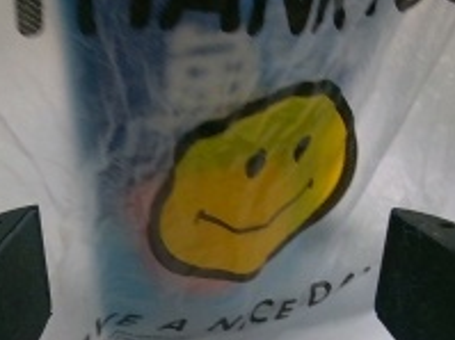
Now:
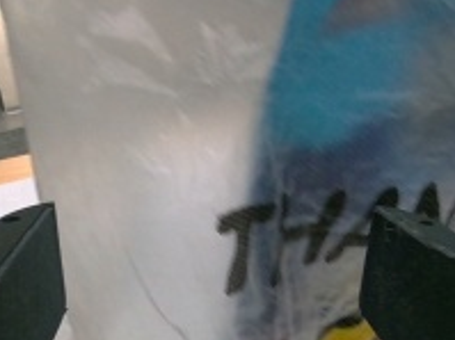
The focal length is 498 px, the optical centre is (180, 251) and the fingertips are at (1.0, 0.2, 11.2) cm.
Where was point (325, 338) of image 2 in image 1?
[188, 152]
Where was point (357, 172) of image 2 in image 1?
out of view
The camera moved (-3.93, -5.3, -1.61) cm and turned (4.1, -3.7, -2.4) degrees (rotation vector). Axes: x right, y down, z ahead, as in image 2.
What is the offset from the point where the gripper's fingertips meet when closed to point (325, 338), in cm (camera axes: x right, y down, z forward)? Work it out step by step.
Same point in image 1: (188, 152)
Lens distortion: small
Without the rotation = (188, 152) rotated by (-4.1, 3.7, 2.4) degrees = (223, 189)
Parallax in y = 189 − 338 = -149 px
Pixels from centre = 189 − 251 = -62 px
Depth = (focal length × move down − pixels from centre × move ahead) / parallax = (498 × (-5.3) − (-62) × (-1.61)) / (-149) = (-2639.4 − 99.82) / (-149) = -2739.22 / (-149) = 18.4 cm
Right of the camera = (x − centre x) × depth / focal length = (325 − 180) × 18.4 / 498 = 5.4 cm
Down from the camera = (y − centre y) × depth / focal length = (338 − 251) × 18.4 / 498 = 3.2 cm
From the fingertips = (right, down, depth) − fingertips = (5.4, 3.2, 18.4) − (1.0, 0.2, 11.2) = (4.4, 3.0, 7.2) cm
Would the fingertips close on that exact spot? no
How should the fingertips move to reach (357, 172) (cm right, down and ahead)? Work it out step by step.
Same point in image 1: out of view, so can't triangulate
Depth by eye ≈ 14.9 cm
Right of the camera = (x − centre x) × depth / focal length = (357 − 180) × 14.9 / 498 = 5.3 cm
Down from the camera = (y − centre y) × depth / focal length = (172 − 251) × 14.9 / 498 = -2.4 cm
From the fingertips = (right, down, depth) − fingertips = (5.3, -2.4, 14.9) − (1.0, 0.2, 11.2) = (4.3, -2.6, 3.7) cm
Would the fingertips close on that exact spot? no
